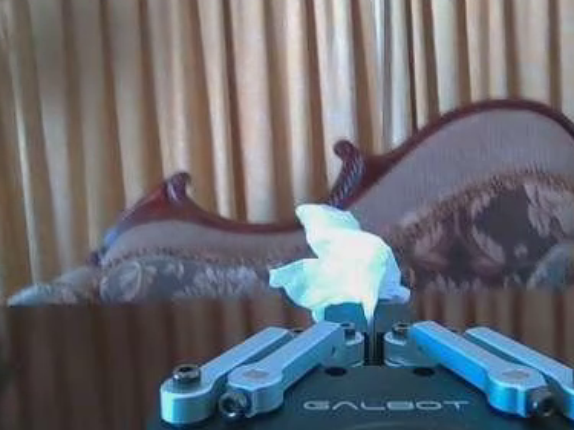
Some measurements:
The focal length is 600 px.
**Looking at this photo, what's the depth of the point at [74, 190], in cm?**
272.2 cm.

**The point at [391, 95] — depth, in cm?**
242.6 cm.

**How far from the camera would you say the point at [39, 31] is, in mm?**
2608 mm.

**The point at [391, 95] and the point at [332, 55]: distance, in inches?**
11.4 in.

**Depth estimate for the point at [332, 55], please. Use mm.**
2425 mm.

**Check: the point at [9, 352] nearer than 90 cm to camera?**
Yes.

